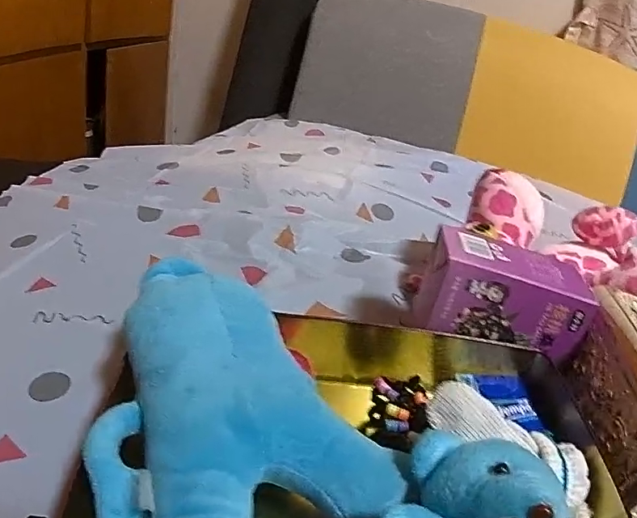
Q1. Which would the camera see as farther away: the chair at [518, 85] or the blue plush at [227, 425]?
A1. the chair

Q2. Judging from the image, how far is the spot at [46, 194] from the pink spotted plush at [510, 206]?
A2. about 53.5 centimeters

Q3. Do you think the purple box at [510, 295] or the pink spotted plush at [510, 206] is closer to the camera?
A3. the purple box

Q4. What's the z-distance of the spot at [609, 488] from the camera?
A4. about 22.4 centimeters

